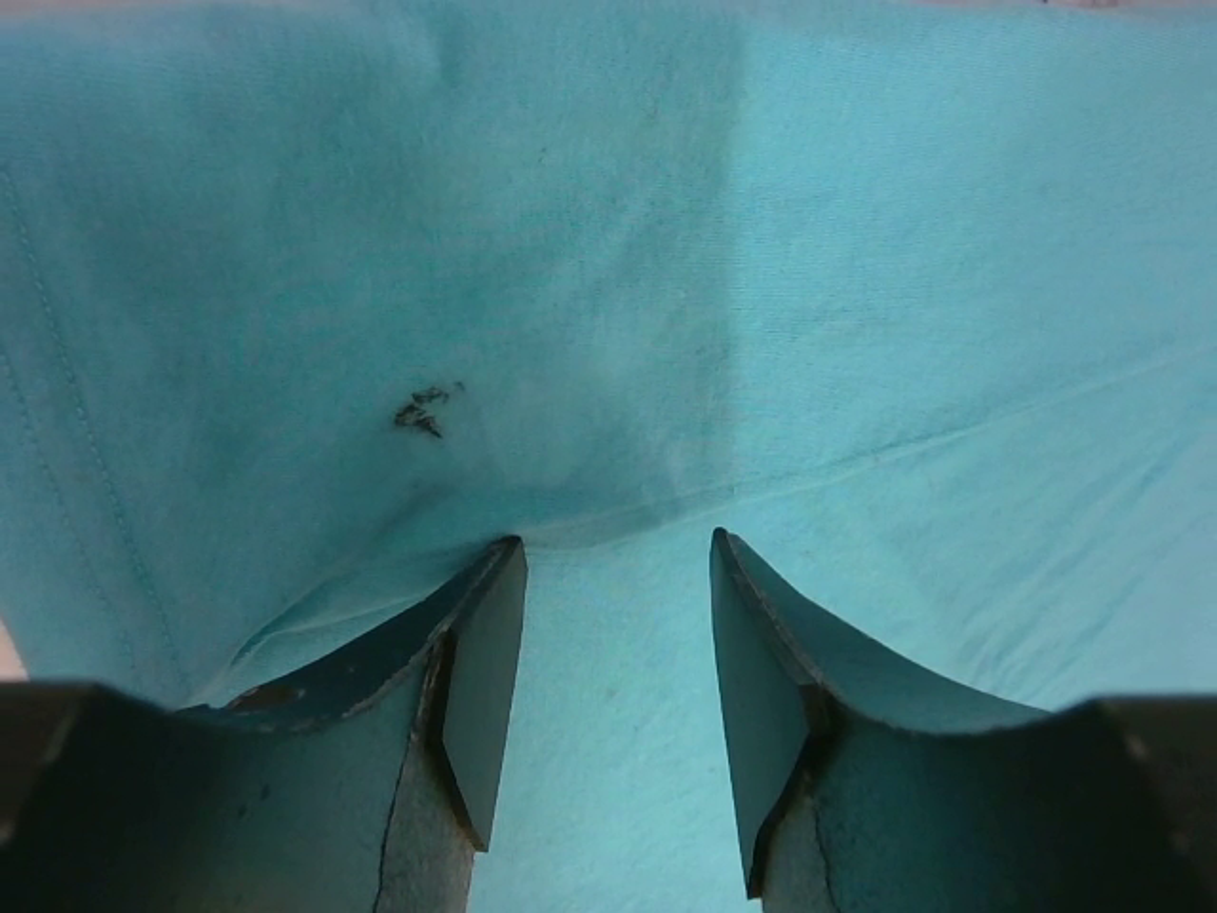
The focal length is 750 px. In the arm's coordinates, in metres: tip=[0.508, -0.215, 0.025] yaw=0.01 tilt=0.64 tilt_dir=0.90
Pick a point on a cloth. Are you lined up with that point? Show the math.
Cloth: at (383, 286)
Where the gripper would land if lowered straight down: (592, 531)
Error right in the image ≈ -0.036 m
Error up in the image ≈ 0.054 m
Image right, in the arm's axes = (cos(yaw), sin(yaw)) = (cos(0.01), sin(0.01)) = (1.000, 0.010)
Image up, in the arm's axes = (-sin(yaw), cos(yaw)) = (-0.010, 1.000)
Move = error right · image right + error up · image up = -0.036 · (1.000, 0.010) + 0.054 · (-0.010, 1.000) = (-0.037, 0.054) m
Target = tip + move = (0.508, -0.215) + (-0.037, 0.054) = (0.471, -0.161) m
Distance to move = √((-0.037)² + 0.054²) = 0.065 m
Lined up (within 0.02 m)? 0.065 ≥ 0.02, so no
